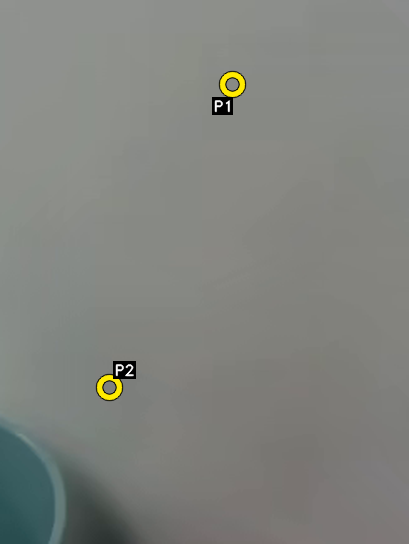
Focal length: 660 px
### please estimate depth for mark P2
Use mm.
Around 301 millimetres.

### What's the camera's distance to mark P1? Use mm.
That's 209 millimetres.

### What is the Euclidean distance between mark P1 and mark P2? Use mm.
Just about 155 millimetres.

